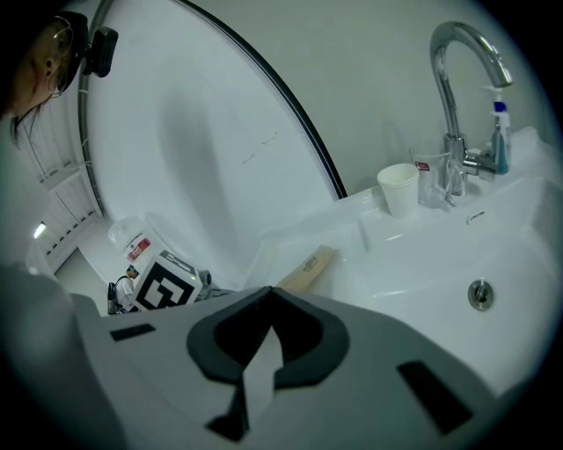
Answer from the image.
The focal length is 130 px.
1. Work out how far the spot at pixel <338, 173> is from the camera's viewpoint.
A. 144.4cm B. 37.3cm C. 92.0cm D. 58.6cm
B
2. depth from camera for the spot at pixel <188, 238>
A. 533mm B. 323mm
A
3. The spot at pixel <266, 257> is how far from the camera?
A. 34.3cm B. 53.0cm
A
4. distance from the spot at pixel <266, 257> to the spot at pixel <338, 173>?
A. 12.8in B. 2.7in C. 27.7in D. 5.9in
A
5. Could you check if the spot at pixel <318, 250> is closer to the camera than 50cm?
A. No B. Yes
B
